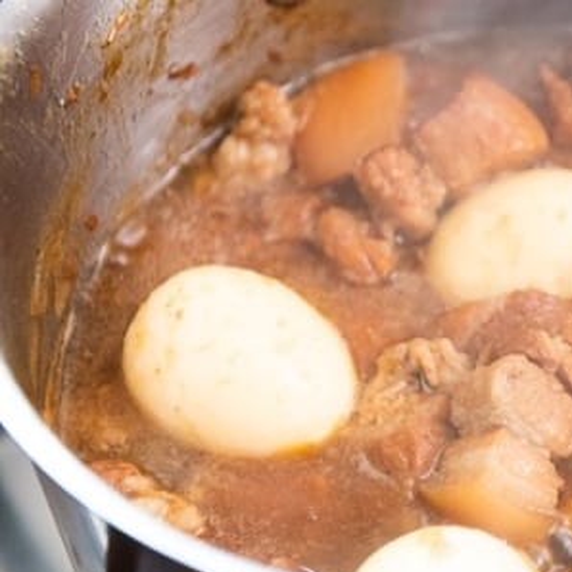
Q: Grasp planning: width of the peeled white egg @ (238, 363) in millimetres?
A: 39 millimeters
